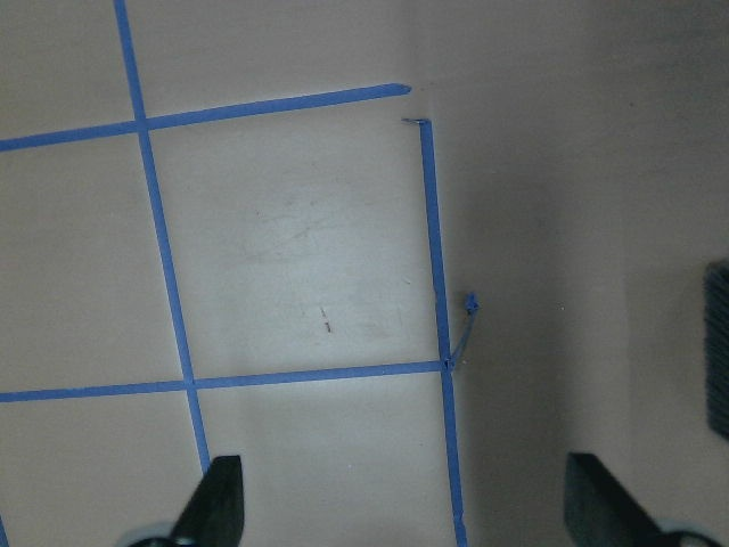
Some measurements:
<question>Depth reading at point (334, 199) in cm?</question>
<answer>About 45.2 cm</answer>
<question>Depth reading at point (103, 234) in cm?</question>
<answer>About 47.8 cm</answer>
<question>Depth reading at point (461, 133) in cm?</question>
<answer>About 43.1 cm</answer>
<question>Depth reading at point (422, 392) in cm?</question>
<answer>About 48.0 cm</answer>
